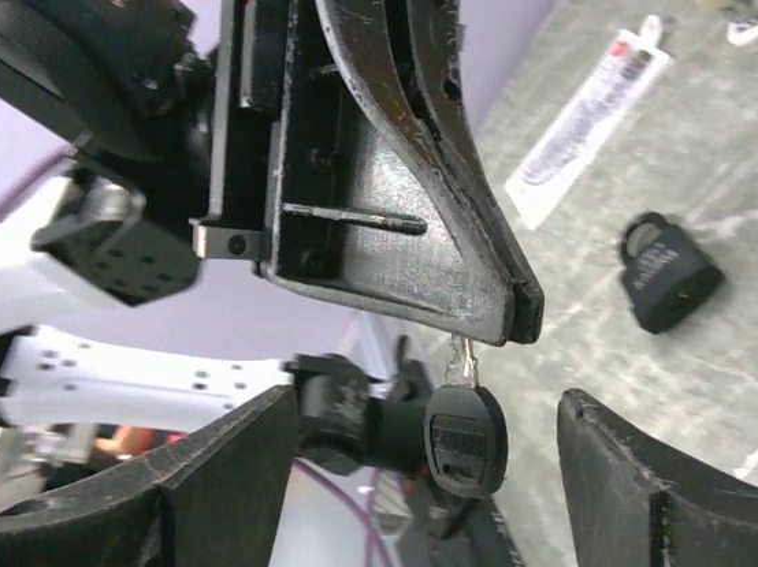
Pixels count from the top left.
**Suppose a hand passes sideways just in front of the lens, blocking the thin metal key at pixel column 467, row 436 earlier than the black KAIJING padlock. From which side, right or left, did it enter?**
left

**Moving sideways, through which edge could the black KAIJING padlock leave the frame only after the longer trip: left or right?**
left

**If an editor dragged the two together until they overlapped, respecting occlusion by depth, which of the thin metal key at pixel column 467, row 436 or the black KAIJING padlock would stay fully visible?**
the thin metal key

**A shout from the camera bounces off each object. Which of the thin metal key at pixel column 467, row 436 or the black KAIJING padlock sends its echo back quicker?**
the thin metal key

